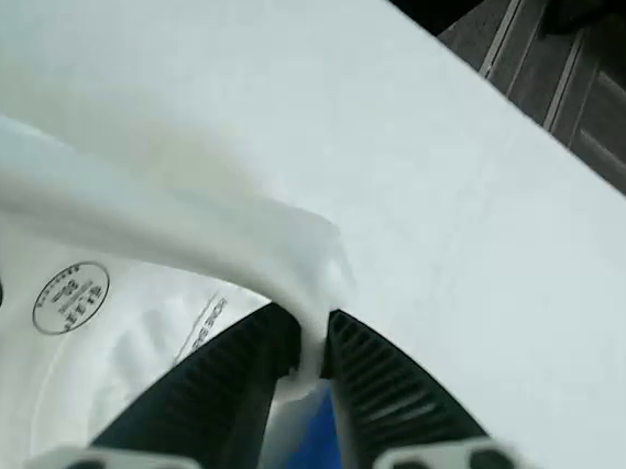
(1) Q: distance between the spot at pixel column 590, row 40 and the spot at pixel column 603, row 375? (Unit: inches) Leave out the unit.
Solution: 56.4
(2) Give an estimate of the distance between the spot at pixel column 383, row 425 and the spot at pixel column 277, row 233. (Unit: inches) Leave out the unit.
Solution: 6.2
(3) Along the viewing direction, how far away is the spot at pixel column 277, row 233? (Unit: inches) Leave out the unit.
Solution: 9.3
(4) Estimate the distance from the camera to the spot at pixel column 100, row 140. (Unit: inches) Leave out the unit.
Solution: 8.7
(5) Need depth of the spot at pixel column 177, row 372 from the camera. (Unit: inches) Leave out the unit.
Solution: 4.0
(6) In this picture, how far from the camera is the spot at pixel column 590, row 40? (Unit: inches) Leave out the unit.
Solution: 55.2
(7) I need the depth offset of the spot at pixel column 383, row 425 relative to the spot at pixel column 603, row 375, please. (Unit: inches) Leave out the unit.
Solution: -7.8
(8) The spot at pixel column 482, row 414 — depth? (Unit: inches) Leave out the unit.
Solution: 10.1
